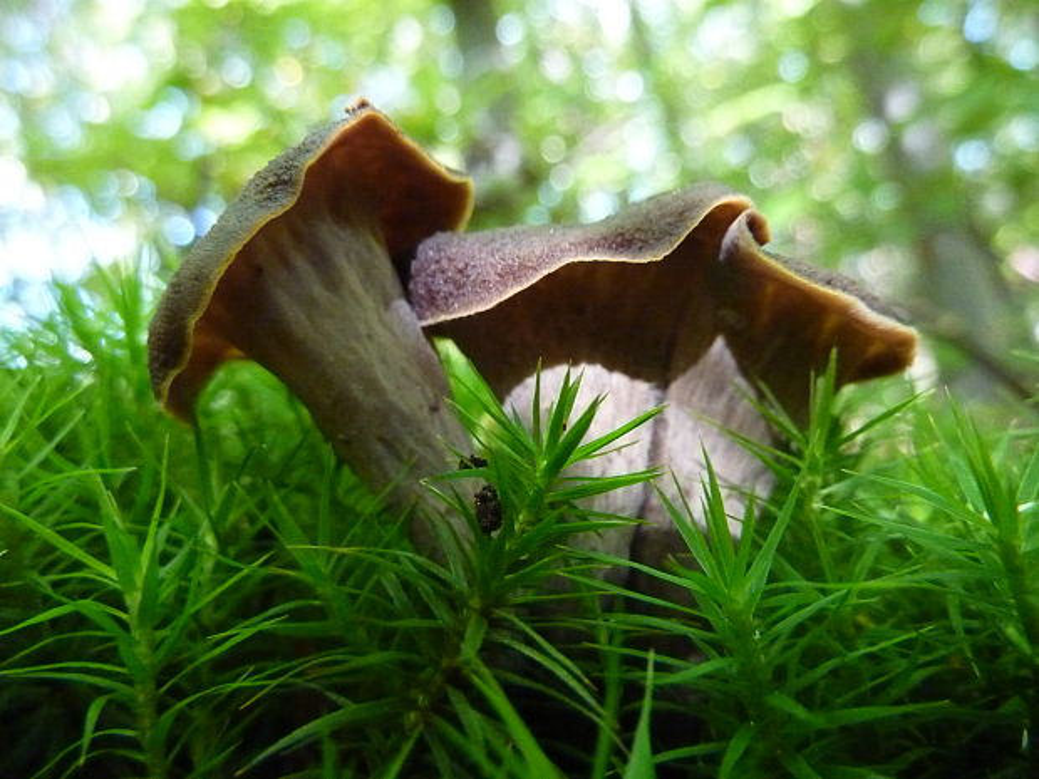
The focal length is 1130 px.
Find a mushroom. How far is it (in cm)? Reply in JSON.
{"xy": [656, 330], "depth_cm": 14.0}
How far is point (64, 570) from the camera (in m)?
0.127
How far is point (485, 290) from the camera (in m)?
0.129
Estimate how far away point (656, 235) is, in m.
0.126
